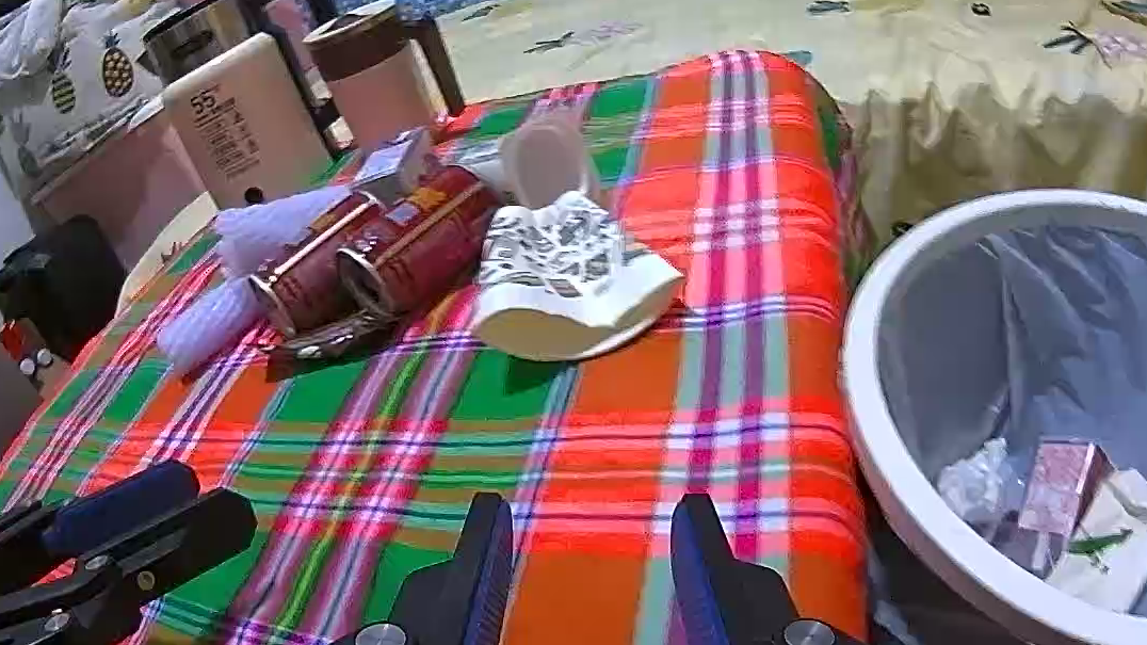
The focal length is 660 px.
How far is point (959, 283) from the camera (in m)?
0.275
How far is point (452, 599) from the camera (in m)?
0.088
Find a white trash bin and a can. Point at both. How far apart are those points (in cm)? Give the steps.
White trash bin: pixel (1040, 311), depth ≈ 28.2 cm
Can: pixel (419, 248), depth ≈ 32.0 cm
Gap in the image plane ≈ 32.5 cm
Depth gap = 32.0 − 28.2 = 3.8 cm
Distance = √(gap in the image plane² + depth gap²) = √(32.5² + 3.8²) = 32.7 cm
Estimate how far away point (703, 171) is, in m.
0.365
